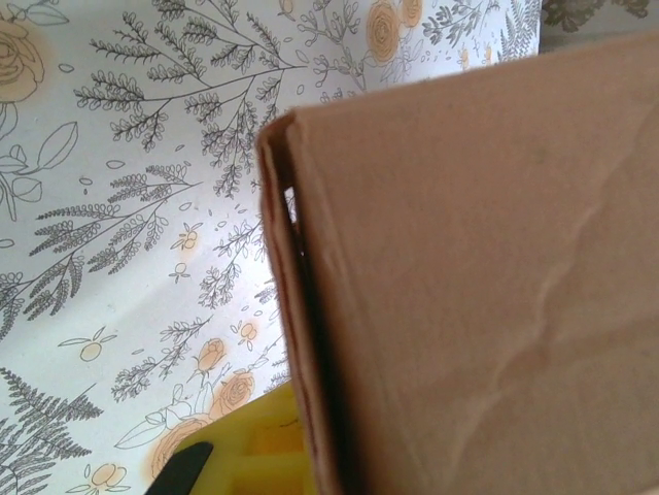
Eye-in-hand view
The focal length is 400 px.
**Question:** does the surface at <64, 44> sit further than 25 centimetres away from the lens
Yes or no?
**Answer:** no

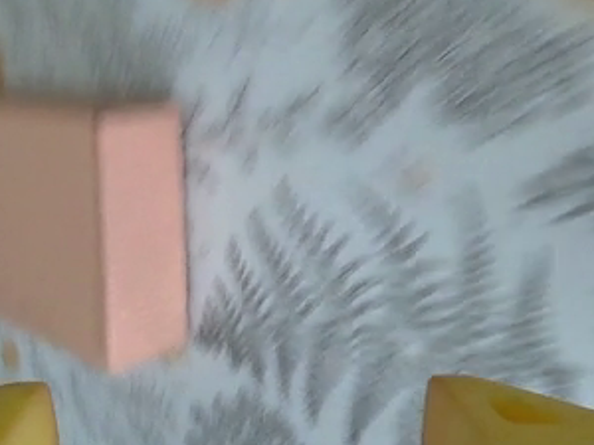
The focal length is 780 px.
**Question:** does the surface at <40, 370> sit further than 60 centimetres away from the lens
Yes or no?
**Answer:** no

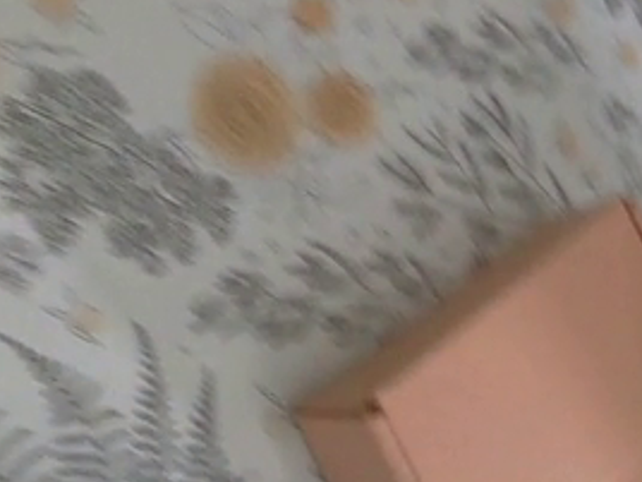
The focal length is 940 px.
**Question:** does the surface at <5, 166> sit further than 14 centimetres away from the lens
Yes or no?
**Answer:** yes

